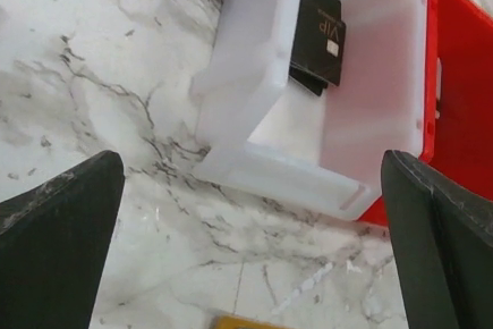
(1) Would shifting the white bin located at (x=334, y=133) to the right be the way to align it with the stationary gripper?
Solution: no
(2) Would the fingertips stop short of the white bin located at (x=334, y=133) with the gripper advancing 0.2m?
Solution: no
